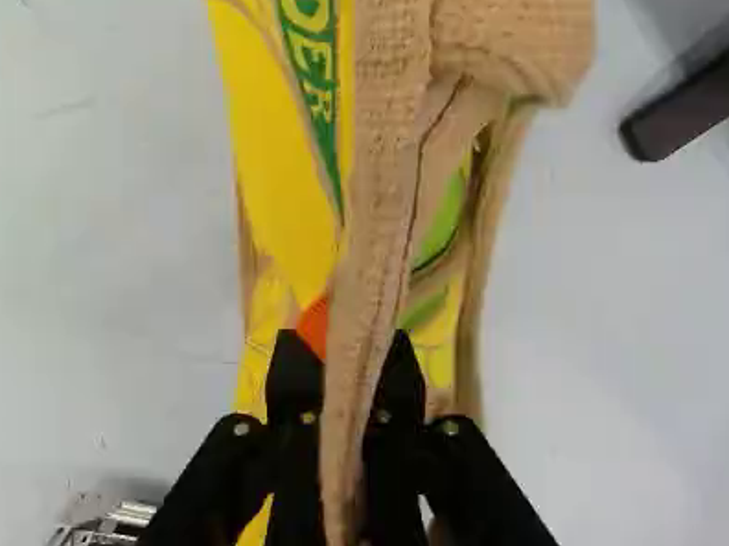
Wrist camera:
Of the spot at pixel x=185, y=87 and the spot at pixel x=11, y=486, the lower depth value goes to the spot at pixel x=185, y=87.
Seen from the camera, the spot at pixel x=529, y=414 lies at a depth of 27.6 inches.
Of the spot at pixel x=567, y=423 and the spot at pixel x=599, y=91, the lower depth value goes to the spot at pixel x=599, y=91.
